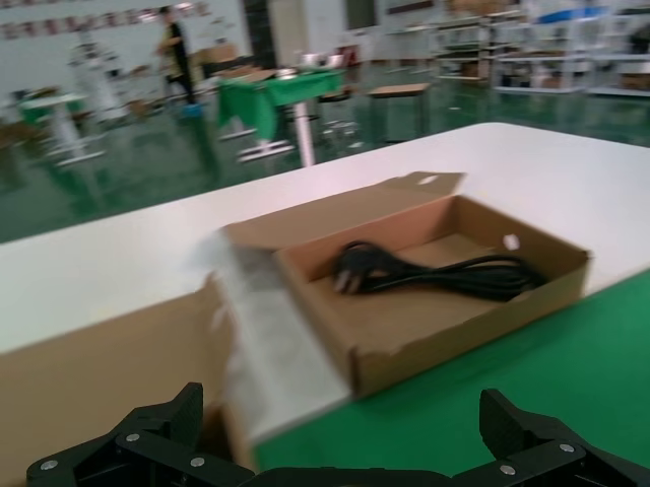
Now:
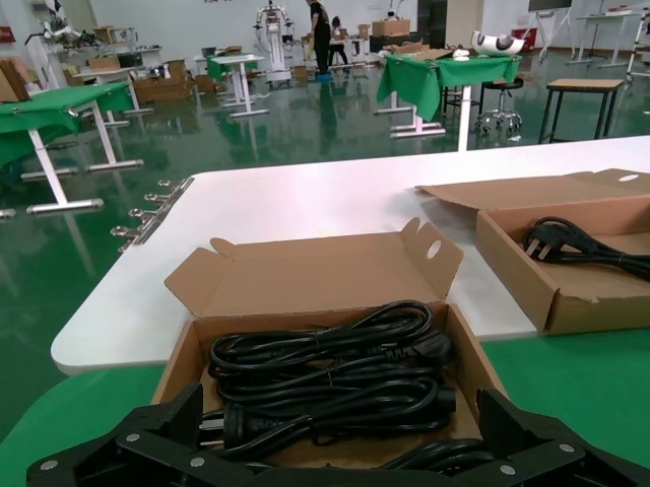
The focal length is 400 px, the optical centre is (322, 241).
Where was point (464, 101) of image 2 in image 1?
[299, 118]
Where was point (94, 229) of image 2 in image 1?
out of view
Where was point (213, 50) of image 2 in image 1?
[23, 93]
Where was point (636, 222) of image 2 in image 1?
[440, 226]
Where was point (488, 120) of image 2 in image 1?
[327, 131]
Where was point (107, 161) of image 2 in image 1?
out of view
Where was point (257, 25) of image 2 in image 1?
[74, 62]
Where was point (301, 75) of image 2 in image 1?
[138, 110]
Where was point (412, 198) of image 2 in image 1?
[222, 241]
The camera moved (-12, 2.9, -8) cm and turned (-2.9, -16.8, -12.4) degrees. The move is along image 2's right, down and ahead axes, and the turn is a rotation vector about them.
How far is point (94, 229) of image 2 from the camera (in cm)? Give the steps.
Same point in image 1: out of view, so can't triangulate
Depth by eye ~ 259.4 cm
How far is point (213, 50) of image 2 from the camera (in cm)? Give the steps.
Same point in image 1: (23, 93)
Lens distortion: small
Without the rotation = (23, 93) rotated by (2.9, 16.8, 12.4) degrees = (206, 50)
Parallax in x = 206 - 213 = -7 px, too small to triangulate
Depth by eye ~ 645.4 cm
